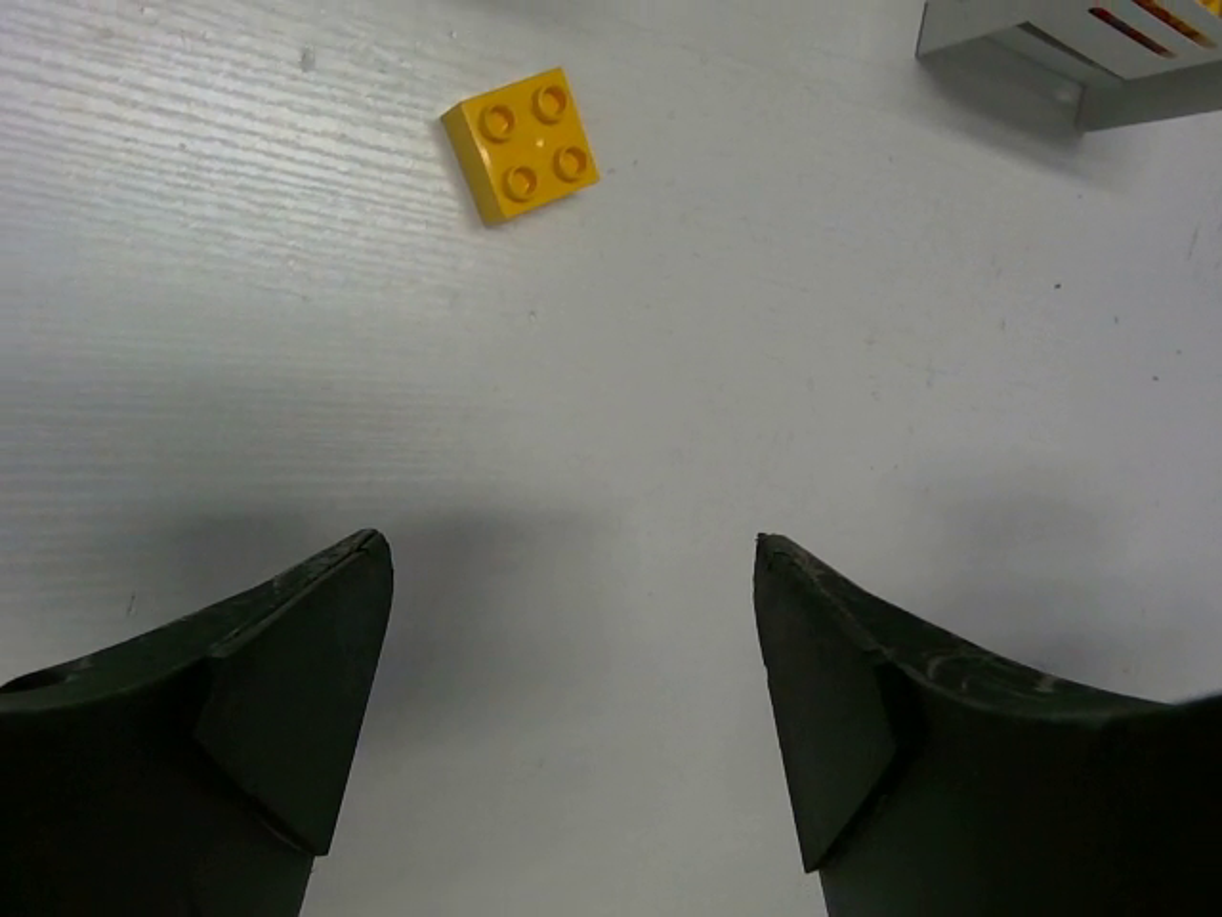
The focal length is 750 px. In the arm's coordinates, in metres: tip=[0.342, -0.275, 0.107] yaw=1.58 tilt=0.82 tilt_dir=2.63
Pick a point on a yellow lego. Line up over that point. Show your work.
Yellow lego: pixel (520, 142)
Going straight down, the gripper lands at: (439, 467)
Offset right in the image ≈ 0.019 m
Offset up in the image ≈ 0.092 m
Image right, in the arm's axes = (cos(yaw), sin(yaw)) = (cos(1.58), sin(1.58)) = (-0.009, 1.000)
Image up, in the arm's axes = (-sin(yaw), cos(yaw)) = (-1.000, -0.009)
Move = offset right × image right + offset up × image up = 0.019 × (-0.009, 1.000) + 0.092 × (-1.000, -0.009) = (-0.092, 0.018) m
New position = tip + move = (0.342, -0.275) + (-0.092, 0.018) = (0.250, -0.257) m
Length of the move = √((-0.092)² + 0.018²) = 0.094 m
Already lined up (within 0.02 m)? 0.094 ≥ 0.02, so no
